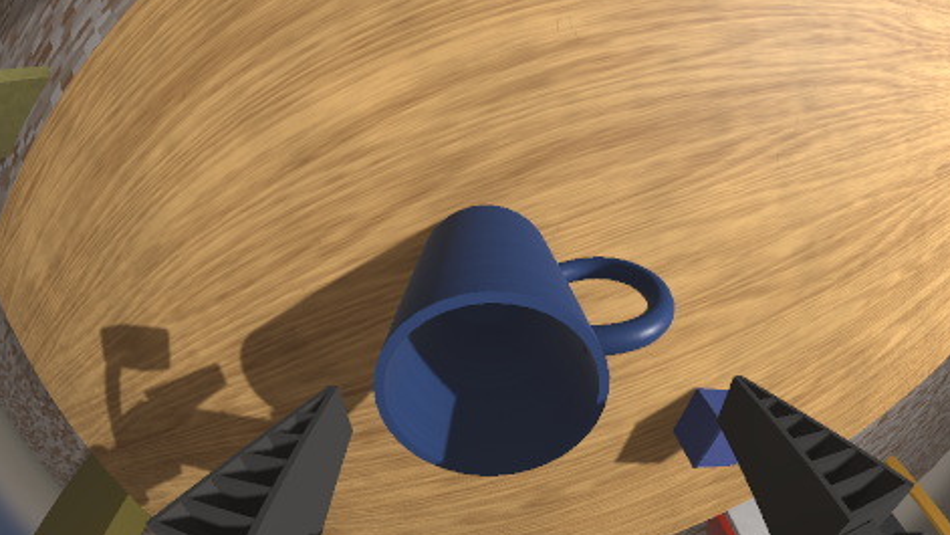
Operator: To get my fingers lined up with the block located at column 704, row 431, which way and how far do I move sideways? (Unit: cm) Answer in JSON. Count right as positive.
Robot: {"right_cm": 11.9}
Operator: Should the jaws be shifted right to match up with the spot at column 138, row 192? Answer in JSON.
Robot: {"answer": false}
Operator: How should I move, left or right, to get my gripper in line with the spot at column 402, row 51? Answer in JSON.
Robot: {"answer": "left"}
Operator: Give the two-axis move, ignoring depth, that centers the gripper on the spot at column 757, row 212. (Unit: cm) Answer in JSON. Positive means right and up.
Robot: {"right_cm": 13.8, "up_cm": 2.5}
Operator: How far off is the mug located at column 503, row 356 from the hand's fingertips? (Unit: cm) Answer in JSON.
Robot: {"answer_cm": 8.5}
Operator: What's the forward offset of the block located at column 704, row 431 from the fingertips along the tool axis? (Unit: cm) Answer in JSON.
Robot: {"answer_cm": 8.7}
